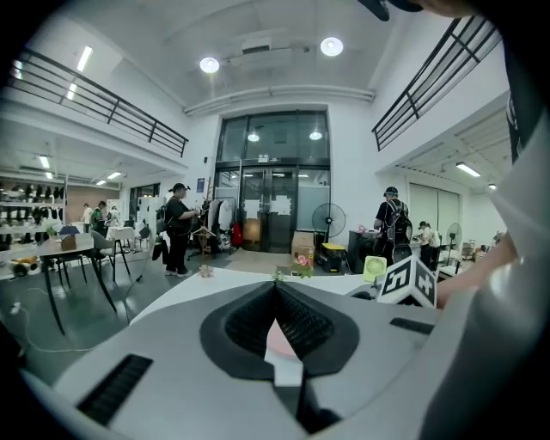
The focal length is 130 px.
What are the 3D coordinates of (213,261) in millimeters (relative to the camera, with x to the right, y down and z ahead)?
(-1470, 1065, 2892)

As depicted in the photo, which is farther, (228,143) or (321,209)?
(228,143)

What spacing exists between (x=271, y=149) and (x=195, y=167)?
8.853 feet

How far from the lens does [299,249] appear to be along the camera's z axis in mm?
2907

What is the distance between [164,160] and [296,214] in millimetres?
4372

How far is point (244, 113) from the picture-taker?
153.30 inches

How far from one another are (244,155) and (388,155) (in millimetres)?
4178

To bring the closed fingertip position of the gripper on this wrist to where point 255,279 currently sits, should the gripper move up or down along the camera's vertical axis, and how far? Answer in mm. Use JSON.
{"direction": "down", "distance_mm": 291}

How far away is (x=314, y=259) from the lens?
10.893 ft

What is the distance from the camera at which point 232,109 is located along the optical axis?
12.294 feet

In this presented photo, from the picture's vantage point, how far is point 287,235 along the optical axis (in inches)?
152.41

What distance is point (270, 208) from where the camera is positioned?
12.902 ft

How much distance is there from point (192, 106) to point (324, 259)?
6.490m

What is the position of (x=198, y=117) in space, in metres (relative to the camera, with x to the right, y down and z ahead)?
(-2.970, -3.945, 3.952)

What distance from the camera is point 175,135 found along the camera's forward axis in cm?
343.9

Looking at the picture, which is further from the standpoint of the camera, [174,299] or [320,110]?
[320,110]

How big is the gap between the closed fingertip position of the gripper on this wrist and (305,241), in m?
3.197

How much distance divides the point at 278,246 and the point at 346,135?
3982 millimetres

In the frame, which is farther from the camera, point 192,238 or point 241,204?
point 241,204

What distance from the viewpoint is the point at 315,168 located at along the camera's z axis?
3704mm

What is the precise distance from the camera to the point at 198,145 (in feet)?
13.000

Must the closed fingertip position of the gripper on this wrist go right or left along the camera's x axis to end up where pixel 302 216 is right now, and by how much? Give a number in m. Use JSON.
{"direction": "right", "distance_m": 0.825}

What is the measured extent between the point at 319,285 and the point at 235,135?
515.7cm

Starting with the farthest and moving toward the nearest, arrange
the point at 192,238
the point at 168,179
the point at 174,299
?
the point at 168,179
the point at 192,238
the point at 174,299

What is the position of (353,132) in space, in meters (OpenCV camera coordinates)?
(2.390, -2.574, 3.194)

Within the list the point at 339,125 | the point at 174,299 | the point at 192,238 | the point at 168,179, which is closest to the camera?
the point at 174,299

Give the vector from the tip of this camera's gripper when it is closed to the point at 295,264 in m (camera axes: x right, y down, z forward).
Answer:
(0.102, 0.198, 0.564)
